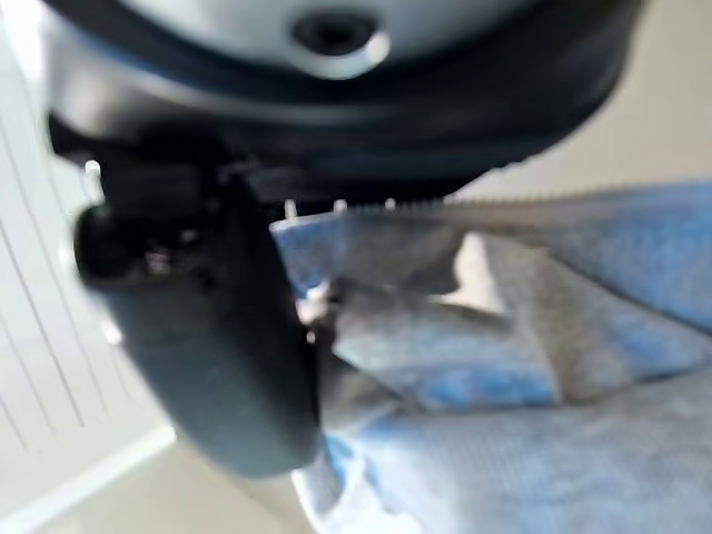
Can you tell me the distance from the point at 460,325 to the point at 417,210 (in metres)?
0.033

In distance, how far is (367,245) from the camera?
0.308ft

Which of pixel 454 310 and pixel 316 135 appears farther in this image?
pixel 454 310

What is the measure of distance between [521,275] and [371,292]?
0.125 ft

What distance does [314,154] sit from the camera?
0.066 metres

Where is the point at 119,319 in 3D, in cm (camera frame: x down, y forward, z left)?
(0.8, 6.8, 4.7)

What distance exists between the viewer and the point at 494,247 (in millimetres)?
85

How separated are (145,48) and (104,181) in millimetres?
25

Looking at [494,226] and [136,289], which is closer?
[136,289]

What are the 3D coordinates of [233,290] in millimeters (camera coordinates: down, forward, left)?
(3, 71, 26)

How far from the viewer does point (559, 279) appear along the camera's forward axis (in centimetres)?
8.4

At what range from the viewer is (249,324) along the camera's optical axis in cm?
7.6

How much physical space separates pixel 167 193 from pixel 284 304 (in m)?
0.035

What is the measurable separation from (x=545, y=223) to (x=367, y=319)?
5.1 cm

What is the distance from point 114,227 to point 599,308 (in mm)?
110

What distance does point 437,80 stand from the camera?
0.173 ft

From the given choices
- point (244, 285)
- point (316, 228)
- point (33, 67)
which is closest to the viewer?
point (33, 67)

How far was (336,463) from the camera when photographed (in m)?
0.111

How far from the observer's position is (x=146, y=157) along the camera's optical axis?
0.062m

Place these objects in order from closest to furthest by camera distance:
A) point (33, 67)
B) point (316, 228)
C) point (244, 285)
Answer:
point (33, 67) < point (244, 285) < point (316, 228)

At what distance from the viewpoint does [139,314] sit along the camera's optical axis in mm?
67

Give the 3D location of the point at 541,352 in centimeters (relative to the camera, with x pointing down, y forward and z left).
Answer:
(1.8, 8.2, -4.6)

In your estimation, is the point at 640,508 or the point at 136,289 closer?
the point at 136,289
